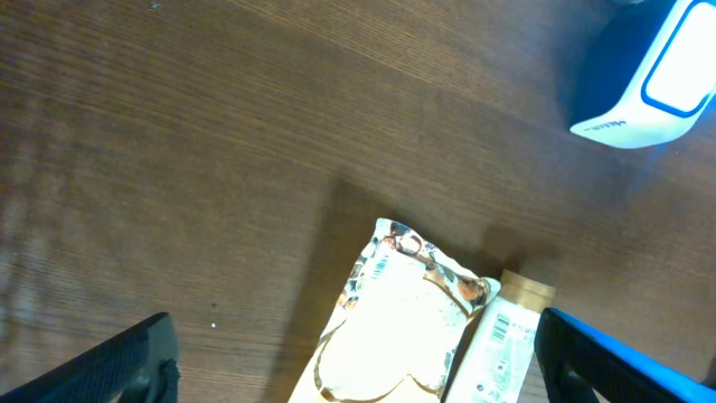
side-to-side offset of the bottle at pixel (x=490, y=373) from fingertips
Report lengths in mm. A rough figure will do.
=> 119 millimeters right
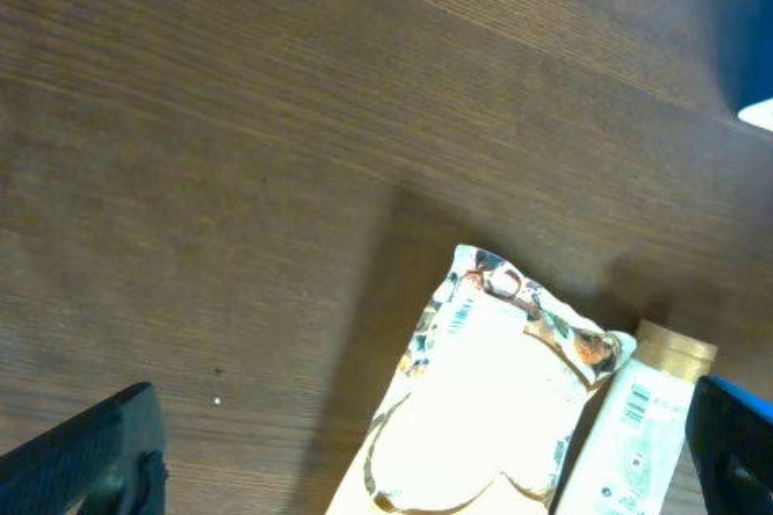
side-to-side offset of the packet at pixel (x=510, y=360) from fingertips
Report lengths in mm. A rough figure will do.
=> 47 millimeters right
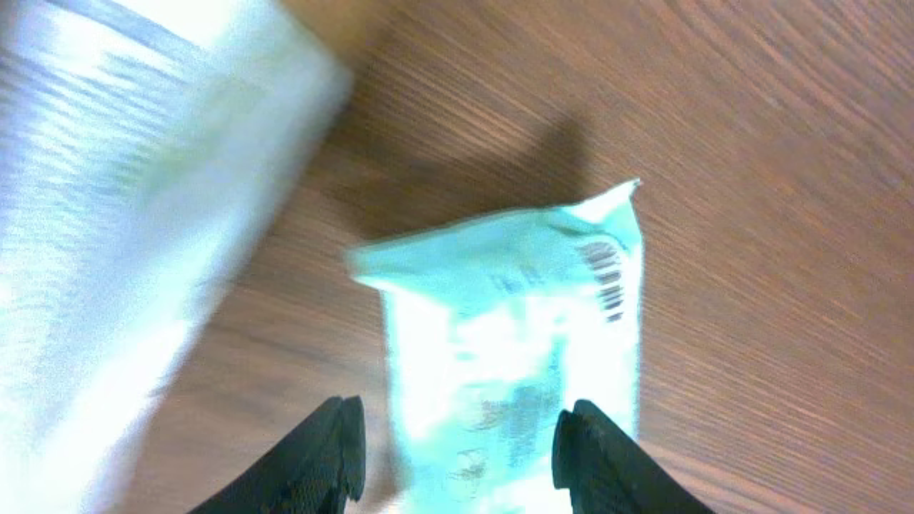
side-to-side offset of the rice bag at pixel (x=509, y=287) from fingertips
Report lengths in mm. A rough figure will do.
=> 13 millimeters right
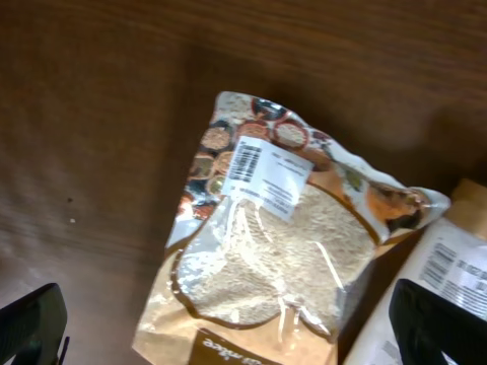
side-to-side offset of the barcode at pixel (x=248, y=153) from fingertips
Report lengths in mm. A rough figure will do.
=> 11 millimeters right
